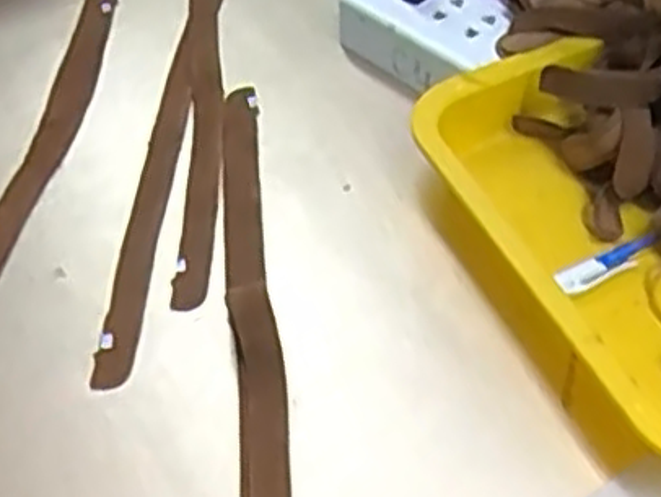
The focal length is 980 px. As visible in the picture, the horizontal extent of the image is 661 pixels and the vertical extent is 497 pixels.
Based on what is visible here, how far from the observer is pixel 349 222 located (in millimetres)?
523

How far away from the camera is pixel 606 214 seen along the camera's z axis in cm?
51.2

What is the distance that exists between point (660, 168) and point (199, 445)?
10.85 inches

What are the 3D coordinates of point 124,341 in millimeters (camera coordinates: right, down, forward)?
(-101, 45, 479)

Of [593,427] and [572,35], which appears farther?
[572,35]

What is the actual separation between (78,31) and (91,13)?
20 mm

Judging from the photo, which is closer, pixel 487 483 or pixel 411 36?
pixel 487 483

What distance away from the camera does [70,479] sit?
1.403 ft

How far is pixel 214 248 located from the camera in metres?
0.51

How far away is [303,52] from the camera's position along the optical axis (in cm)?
62.2

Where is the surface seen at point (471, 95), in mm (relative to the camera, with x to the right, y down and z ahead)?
(76, -82, 528)

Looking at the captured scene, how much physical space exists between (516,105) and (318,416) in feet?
0.70

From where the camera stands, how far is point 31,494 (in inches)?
16.61

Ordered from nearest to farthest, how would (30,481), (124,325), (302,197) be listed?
(30,481) < (124,325) < (302,197)

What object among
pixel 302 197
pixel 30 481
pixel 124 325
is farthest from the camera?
pixel 302 197

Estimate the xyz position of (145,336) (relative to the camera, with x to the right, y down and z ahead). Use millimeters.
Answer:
(-91, 43, 482)

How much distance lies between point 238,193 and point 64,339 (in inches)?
4.90

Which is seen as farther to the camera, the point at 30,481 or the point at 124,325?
the point at 124,325

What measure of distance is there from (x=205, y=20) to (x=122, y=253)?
19.6cm

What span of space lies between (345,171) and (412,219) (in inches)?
1.87

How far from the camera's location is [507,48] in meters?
0.56

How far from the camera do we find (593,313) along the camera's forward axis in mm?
473

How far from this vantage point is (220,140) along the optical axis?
0.56 m
